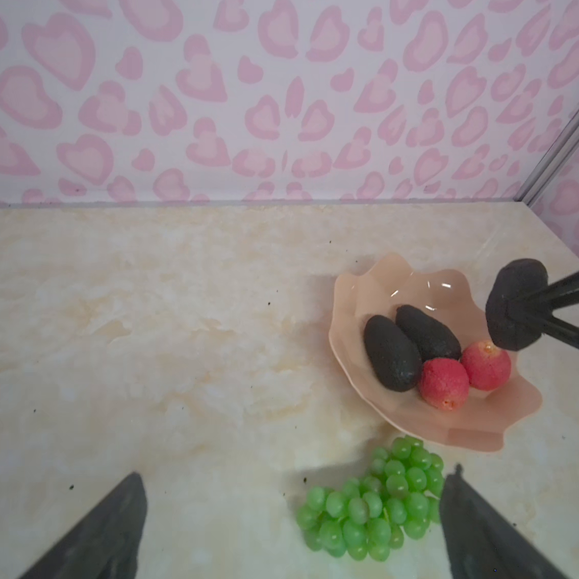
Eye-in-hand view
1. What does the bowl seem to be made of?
Smooth, shiny plastic
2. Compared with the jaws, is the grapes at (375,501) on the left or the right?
Right
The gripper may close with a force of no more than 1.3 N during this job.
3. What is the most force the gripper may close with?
The gripper may close with at most 1.3 N.
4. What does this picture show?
A pale tabletop holds green grapes and a wavy-edged bowl of dark and red fruit-like items, with a black gripper reaching in from the right.
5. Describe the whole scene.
A peach-coloured bowl with a wavy rim sits on a cream, marbled tabletop, holding two dark oval items and two round red ones, with green grapes lying in front of it. On the right, a black gripper is by another dark item near the bowl's edge. Behind the table is a white panel covered in pink hearts.
